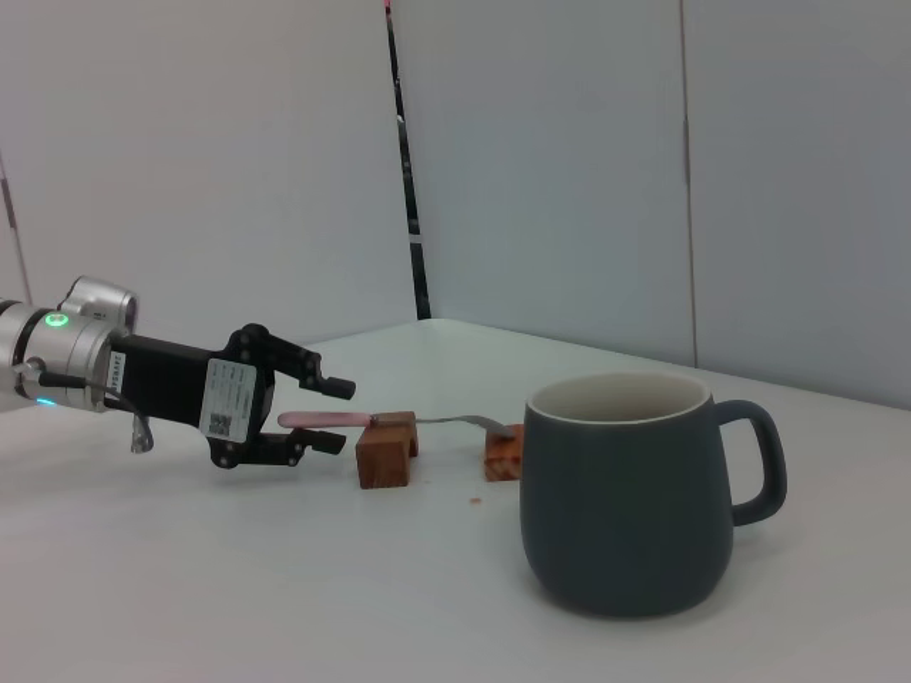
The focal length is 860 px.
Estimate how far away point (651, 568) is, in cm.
35.4
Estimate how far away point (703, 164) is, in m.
0.670
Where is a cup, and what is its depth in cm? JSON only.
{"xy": [631, 518], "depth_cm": 35.1}
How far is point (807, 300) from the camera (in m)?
0.626
